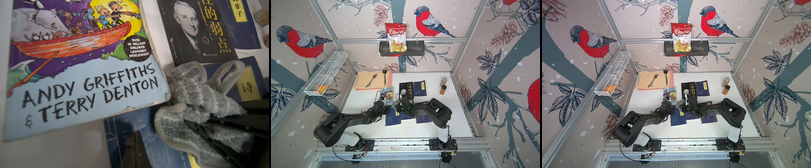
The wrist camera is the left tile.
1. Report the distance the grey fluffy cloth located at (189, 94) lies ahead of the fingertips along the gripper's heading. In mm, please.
The grey fluffy cloth located at (189, 94) is 14 millimeters ahead.
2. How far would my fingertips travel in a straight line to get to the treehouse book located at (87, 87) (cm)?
The fingertips are 6.3 centimeters from the treehouse book located at (87, 87).
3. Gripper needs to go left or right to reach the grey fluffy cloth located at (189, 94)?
My answer: right.
